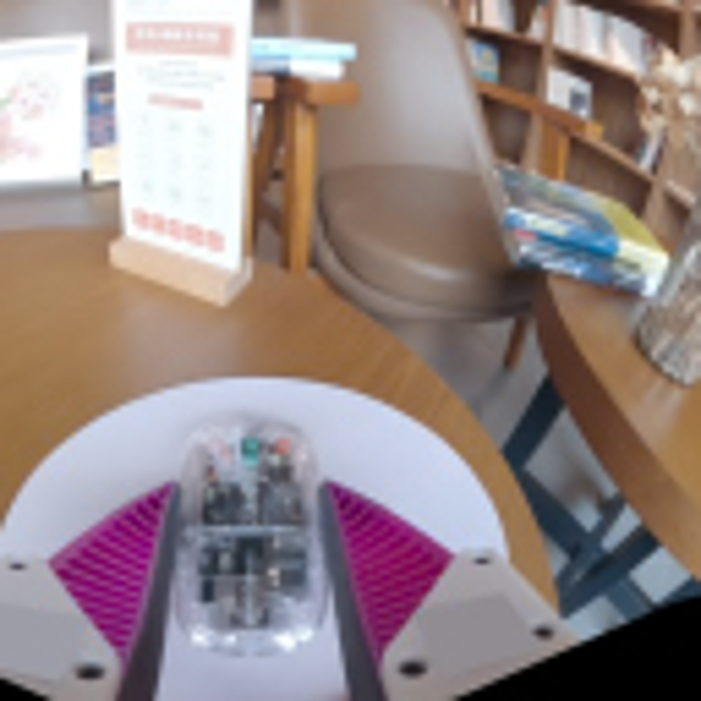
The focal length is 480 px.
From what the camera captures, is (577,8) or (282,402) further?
(577,8)

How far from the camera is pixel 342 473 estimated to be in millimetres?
235

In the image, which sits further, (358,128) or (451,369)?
(451,369)

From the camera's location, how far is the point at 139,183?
30.4 centimetres

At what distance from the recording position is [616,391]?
0.33m

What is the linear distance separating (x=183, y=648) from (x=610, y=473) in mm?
319

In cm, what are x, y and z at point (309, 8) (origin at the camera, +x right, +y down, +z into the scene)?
(-4.8, -66.7, 76.8)

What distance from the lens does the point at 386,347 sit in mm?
322

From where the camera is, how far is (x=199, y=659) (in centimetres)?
15.0

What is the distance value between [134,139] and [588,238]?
0.44 meters

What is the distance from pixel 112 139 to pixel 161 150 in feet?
1.71

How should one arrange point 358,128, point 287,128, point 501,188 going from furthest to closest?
point 358,128
point 287,128
point 501,188

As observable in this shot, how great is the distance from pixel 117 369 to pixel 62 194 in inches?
21.66

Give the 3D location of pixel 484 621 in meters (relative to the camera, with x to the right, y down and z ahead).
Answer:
(0.030, 0.055, 0.083)

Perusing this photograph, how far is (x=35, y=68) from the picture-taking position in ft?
1.94

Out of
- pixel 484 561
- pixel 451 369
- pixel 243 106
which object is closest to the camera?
pixel 484 561

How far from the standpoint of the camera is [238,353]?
291 millimetres

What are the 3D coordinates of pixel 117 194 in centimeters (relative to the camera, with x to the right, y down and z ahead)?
(-35.5, -24.1, 65.2)

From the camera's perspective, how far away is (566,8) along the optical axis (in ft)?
5.44

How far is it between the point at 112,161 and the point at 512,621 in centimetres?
81.8

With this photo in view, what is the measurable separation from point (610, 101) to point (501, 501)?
2366 millimetres

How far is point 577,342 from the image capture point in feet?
1.22

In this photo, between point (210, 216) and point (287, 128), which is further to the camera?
point (287, 128)
